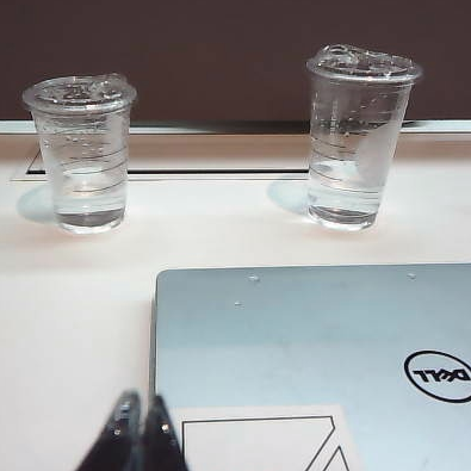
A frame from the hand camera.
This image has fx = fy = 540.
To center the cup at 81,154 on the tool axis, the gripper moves 9.1 cm left and 10.9 cm down.
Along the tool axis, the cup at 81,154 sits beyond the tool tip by 34.8 cm.
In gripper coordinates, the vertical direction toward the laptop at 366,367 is down.
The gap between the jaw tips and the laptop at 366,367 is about 25.0 cm.
